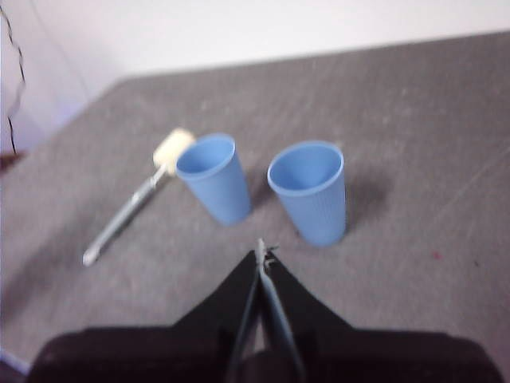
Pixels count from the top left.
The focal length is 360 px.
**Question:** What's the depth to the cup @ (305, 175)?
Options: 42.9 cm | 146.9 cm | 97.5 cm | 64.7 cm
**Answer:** 42.9 cm

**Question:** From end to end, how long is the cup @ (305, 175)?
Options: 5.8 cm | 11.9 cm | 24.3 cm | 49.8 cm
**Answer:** 11.9 cm

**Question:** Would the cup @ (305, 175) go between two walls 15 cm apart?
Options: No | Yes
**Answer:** Yes

